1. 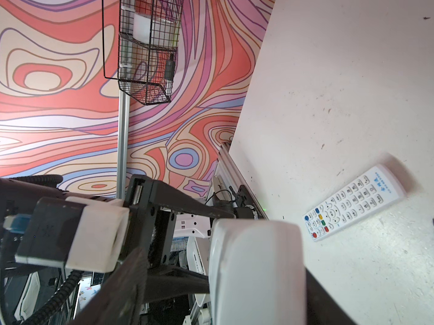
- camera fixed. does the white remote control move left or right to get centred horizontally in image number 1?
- Left.
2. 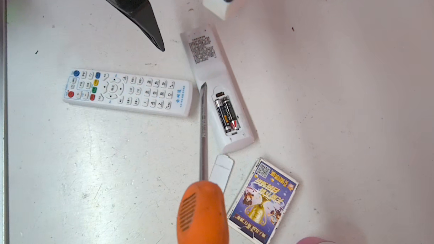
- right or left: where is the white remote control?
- Left.
